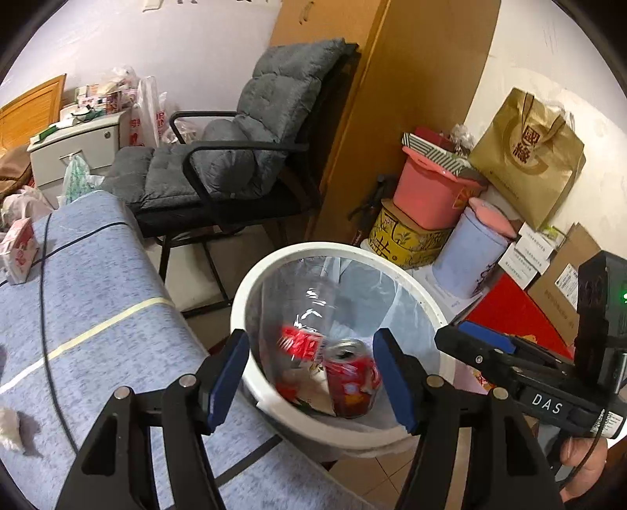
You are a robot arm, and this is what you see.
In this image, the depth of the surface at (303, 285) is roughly 319 mm.
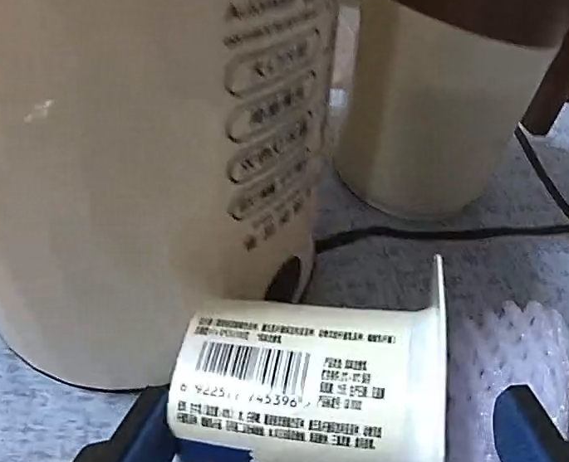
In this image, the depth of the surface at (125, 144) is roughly 101 mm.
